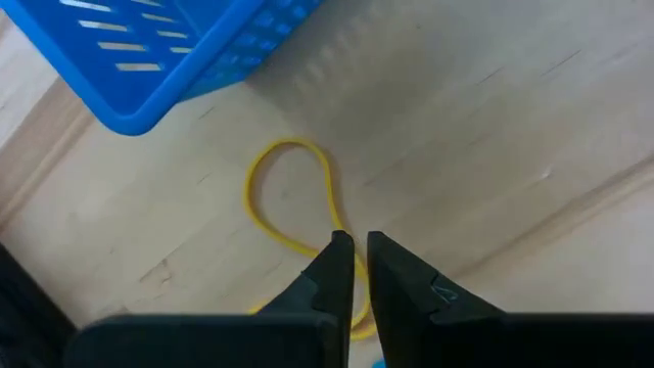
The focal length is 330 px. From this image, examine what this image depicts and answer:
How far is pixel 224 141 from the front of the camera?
13.2 centimetres

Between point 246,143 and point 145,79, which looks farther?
point 246,143

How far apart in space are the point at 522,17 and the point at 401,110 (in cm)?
4.7

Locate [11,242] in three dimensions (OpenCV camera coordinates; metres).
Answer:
(-0.159, 0.028, 0.164)

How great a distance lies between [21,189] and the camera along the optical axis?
0.156 metres

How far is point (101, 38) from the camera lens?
0.280 feet

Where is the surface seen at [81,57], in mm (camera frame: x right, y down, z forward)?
(-58, -30, 77)

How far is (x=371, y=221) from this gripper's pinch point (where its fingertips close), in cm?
2.2

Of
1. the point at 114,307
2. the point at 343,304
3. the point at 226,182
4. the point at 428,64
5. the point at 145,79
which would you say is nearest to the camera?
the point at 343,304

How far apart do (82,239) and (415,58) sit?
0.168 meters

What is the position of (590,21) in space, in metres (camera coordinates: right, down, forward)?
(0.081, -0.052, 0.103)

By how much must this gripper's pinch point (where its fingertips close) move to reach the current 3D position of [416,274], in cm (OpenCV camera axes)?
(0.9, 0.1, -3.5)

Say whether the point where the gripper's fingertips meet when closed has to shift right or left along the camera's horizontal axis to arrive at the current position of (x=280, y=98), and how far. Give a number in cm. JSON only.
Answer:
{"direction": "left", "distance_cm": 2.9}

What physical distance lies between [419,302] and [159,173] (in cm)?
12.2

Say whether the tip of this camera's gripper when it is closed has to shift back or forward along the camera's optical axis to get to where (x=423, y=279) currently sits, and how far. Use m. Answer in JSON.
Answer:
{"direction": "back", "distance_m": 0.038}

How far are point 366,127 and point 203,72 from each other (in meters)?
0.065

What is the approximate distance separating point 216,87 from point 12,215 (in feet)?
0.460

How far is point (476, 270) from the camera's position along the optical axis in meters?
0.127

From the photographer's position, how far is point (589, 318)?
35 millimetres

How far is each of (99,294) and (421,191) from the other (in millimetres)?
161

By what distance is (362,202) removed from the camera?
5.05 inches

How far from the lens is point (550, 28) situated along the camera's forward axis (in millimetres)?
105

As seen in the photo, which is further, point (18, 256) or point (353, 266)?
point (18, 256)

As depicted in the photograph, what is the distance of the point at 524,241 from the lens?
0.397 feet

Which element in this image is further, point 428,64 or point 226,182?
point 226,182

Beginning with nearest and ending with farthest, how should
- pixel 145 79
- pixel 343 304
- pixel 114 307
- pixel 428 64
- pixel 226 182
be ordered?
pixel 343 304 < pixel 145 79 < pixel 428 64 < pixel 226 182 < pixel 114 307

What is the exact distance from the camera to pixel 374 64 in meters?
0.116
